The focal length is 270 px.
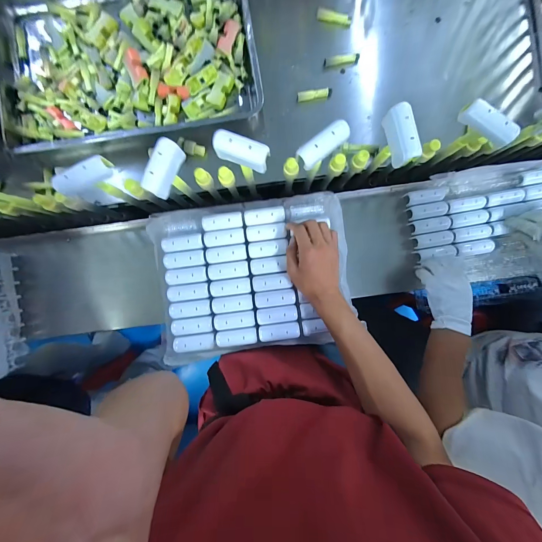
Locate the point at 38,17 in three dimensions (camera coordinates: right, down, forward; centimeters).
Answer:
(-56.8, -61.8, 66.3)

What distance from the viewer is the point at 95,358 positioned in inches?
43.74

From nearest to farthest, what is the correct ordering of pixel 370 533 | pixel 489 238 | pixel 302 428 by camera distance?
pixel 370 533
pixel 302 428
pixel 489 238

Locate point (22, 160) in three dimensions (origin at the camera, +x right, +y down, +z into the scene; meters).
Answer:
(-0.607, -0.268, 0.663)

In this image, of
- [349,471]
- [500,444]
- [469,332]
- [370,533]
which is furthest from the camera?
[469,332]

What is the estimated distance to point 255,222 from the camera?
0.513m

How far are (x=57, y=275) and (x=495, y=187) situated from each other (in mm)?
1003

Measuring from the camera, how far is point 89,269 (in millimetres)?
635

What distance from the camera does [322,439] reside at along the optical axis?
30.1cm

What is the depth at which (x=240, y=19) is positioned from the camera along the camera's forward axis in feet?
2.079

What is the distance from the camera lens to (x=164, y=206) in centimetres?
57.7

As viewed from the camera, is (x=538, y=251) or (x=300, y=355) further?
(x=538, y=251)

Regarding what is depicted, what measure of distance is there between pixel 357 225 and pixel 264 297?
0.311 m

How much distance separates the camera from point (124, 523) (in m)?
0.085

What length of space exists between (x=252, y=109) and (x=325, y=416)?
64.6 cm

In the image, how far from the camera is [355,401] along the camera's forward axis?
1.415 feet

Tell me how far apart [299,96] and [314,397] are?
634 mm

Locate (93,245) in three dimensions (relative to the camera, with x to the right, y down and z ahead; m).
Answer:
(-0.414, -0.058, 0.633)

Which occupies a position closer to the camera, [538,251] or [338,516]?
[338,516]

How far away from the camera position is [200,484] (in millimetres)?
227

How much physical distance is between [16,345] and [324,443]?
2.210 feet

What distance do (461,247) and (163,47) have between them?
78.8cm

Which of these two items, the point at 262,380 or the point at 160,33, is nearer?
the point at 262,380
